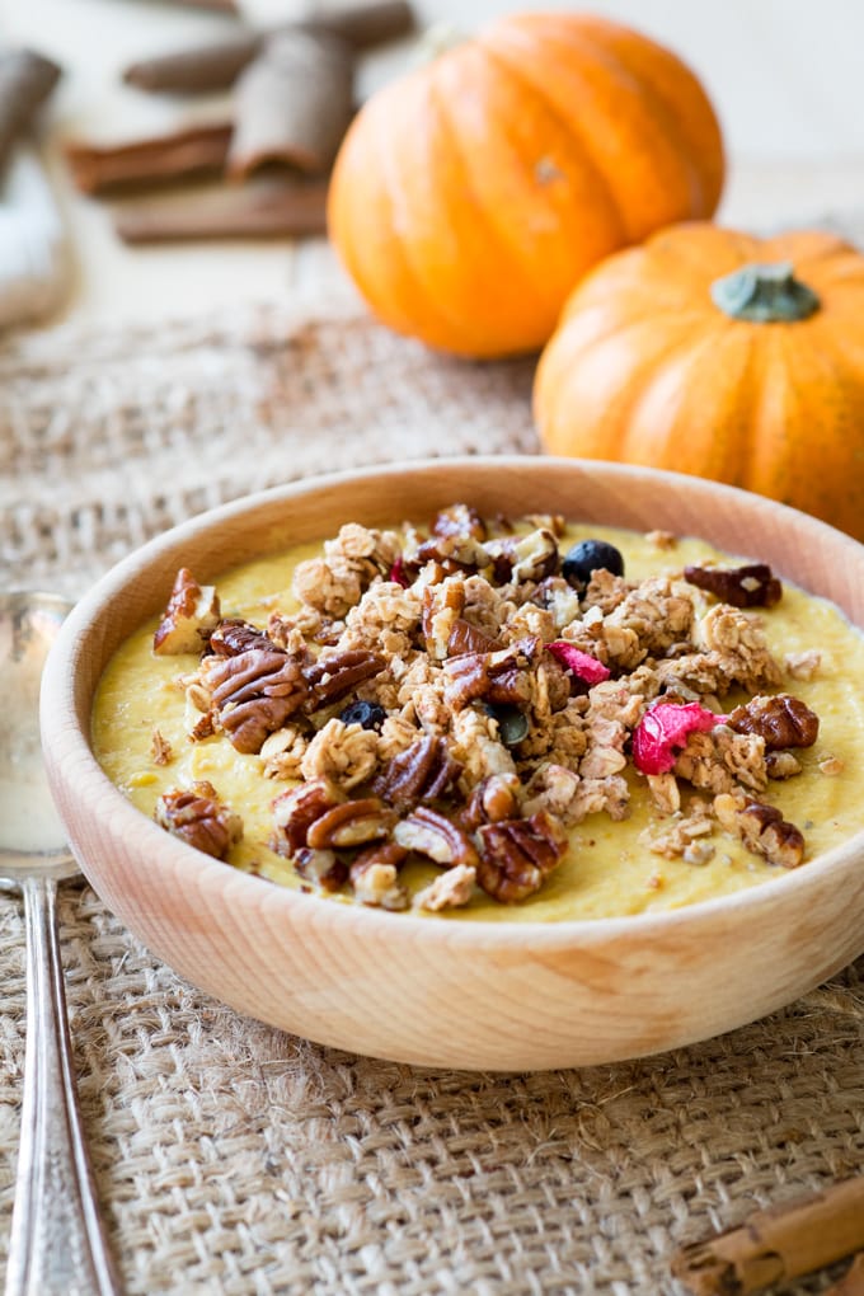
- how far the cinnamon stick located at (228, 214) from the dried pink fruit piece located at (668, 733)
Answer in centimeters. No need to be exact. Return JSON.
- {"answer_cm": 39}
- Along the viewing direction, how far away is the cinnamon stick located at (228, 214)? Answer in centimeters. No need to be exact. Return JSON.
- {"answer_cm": 72}
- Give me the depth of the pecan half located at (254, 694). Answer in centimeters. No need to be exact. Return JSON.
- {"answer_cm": 39}
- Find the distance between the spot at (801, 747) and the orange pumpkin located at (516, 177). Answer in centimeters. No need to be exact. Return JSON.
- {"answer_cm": 23}
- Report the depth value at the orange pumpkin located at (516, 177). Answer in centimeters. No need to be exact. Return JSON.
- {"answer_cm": 57}
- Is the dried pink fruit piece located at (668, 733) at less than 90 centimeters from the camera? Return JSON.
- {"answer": true}
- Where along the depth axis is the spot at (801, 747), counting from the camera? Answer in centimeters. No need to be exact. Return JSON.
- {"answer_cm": 39}
